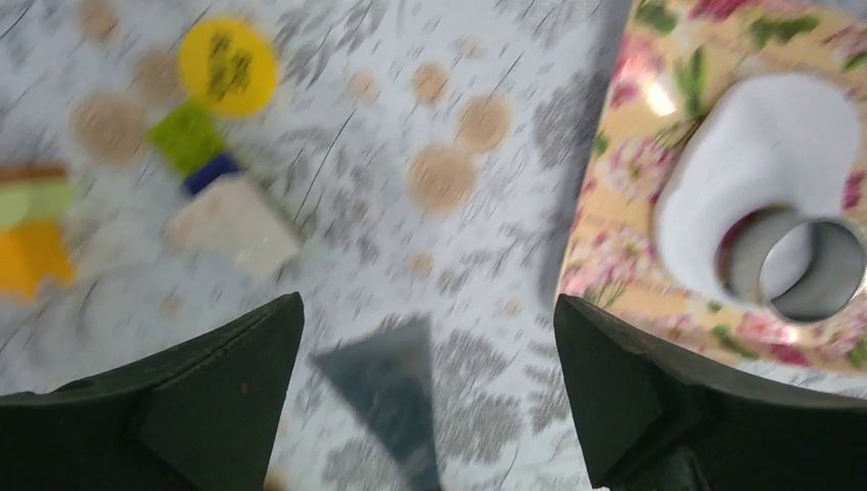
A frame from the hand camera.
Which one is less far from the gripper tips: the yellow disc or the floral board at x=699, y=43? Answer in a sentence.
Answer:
Between the floral board and the yellow disc, the end-of-arm tool is nearest to the yellow disc.
